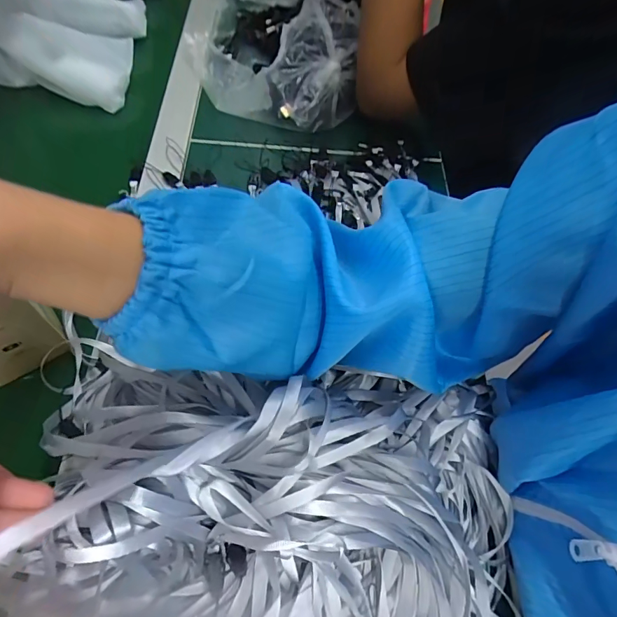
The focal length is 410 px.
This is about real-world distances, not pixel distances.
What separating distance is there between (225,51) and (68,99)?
21.2 cm

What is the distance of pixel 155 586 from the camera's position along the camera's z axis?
9.38 inches

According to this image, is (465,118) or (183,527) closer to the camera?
(183,527)

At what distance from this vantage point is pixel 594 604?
9.18 inches

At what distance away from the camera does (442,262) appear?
0.244m

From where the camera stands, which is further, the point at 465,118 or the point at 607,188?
the point at 465,118

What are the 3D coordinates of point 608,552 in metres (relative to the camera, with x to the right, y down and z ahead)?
(0.150, 0.122, 0.208)

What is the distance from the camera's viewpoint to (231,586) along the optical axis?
0.226 meters

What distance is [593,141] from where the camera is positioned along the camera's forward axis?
0.195 m

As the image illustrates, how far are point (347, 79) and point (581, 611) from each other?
1.723 ft

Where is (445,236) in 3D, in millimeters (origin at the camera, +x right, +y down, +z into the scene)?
(79, -42, 243)

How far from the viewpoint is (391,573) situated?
0.263 m

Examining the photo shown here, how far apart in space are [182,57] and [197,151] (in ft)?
0.561

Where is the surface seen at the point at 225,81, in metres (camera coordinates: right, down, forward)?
(-0.105, -0.286, 0.523)

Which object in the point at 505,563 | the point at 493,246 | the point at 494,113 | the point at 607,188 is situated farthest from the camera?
the point at 494,113

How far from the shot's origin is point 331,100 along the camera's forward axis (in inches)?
19.19

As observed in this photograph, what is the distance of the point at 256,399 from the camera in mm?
275

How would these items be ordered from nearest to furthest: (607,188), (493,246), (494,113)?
1. (607,188)
2. (493,246)
3. (494,113)

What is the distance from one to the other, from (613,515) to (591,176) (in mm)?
171

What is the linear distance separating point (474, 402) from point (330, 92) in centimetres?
37.5

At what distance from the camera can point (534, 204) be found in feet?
0.703

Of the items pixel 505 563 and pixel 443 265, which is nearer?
pixel 443 265

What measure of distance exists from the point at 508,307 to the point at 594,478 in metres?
0.106
